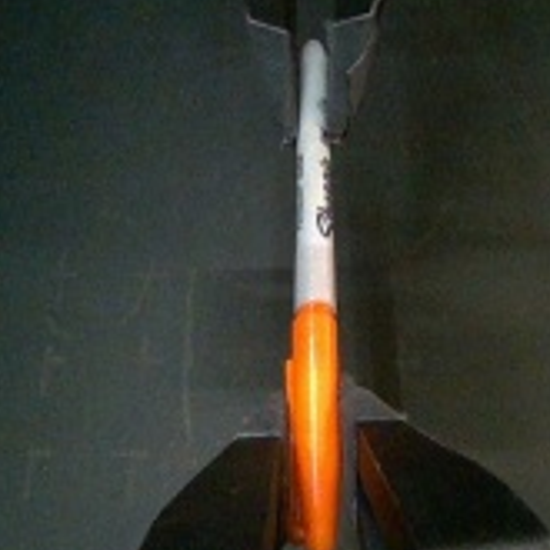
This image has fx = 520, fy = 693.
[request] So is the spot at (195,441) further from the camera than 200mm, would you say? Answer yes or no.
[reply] Yes.
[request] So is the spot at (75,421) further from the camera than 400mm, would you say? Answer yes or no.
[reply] No.
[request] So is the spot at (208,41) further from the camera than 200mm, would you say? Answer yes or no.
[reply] Yes.
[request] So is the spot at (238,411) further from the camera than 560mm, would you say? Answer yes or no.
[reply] No.
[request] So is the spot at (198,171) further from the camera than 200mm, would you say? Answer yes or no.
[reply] Yes.
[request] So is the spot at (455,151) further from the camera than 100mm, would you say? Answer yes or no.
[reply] Yes.
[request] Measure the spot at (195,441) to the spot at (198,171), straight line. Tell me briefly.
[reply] Straight-line distance, the spot at (195,441) to the spot at (198,171): 122mm.
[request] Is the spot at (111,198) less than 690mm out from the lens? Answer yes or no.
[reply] Yes.
